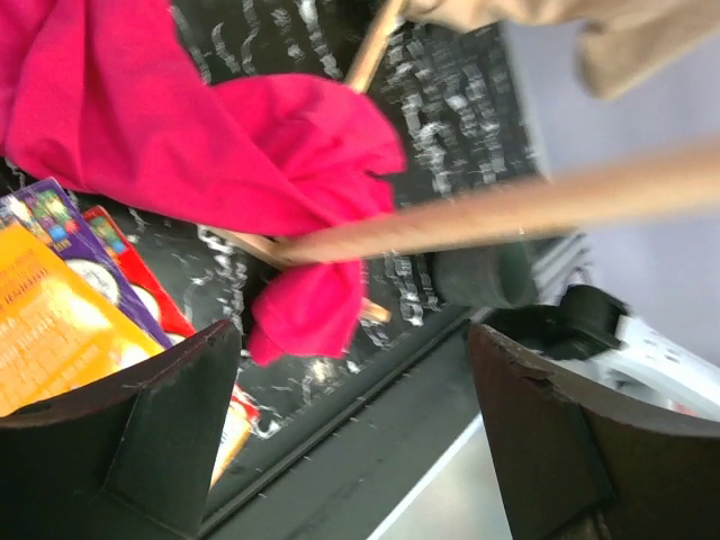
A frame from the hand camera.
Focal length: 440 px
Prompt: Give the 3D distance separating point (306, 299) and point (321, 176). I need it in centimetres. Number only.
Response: 9.9

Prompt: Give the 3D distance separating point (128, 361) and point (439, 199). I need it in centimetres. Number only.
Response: 40.4

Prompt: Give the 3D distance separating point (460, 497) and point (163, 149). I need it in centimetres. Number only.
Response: 51.7

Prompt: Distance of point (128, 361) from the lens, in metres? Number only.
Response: 0.267

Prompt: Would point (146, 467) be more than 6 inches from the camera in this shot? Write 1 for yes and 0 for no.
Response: 0

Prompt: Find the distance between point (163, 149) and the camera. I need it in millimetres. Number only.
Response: 272

